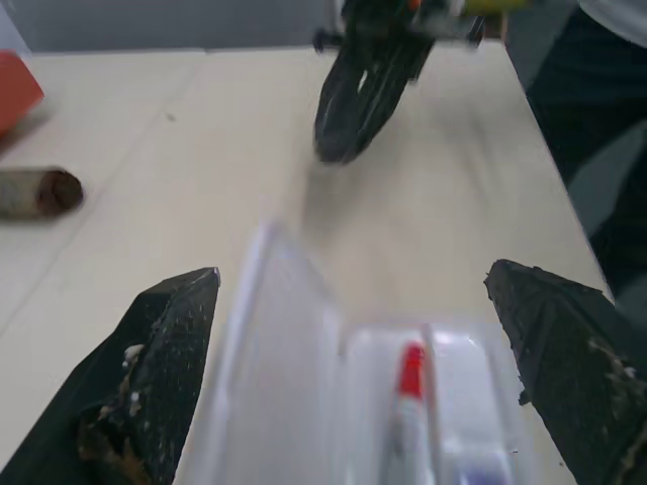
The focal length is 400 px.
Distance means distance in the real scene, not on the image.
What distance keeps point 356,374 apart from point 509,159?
231mm

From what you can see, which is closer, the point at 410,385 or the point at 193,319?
the point at 193,319

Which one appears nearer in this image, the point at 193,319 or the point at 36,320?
the point at 193,319

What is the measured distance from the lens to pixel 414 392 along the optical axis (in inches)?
8.02

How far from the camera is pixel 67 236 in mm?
312

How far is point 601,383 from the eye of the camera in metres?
0.06

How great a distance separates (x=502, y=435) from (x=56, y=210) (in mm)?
360

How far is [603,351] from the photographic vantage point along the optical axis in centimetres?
6.2

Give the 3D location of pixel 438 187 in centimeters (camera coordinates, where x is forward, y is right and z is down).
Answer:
(31.1, 9.1, -4.7)

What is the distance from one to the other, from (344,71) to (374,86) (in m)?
0.02

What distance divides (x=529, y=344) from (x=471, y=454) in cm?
12.8

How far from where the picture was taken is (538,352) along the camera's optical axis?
7.9cm

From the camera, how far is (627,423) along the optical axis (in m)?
0.06

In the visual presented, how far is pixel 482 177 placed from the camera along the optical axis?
31.7cm

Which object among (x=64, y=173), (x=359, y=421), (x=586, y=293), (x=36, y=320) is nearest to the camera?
(x=586, y=293)

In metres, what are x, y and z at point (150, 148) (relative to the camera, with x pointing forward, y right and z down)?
(0.395, -0.171, -0.100)

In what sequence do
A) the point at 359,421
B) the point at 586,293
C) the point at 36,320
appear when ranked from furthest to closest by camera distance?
the point at 36,320 > the point at 359,421 > the point at 586,293

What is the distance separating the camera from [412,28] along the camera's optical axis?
0.646 feet

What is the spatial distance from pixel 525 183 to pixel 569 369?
27.6 cm

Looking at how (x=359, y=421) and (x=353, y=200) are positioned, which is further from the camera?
(x=353, y=200)

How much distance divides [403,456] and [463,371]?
5.5cm

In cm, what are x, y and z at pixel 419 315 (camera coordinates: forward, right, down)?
(23.4, 5.7, 4.0)

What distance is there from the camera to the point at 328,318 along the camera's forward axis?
0.772ft
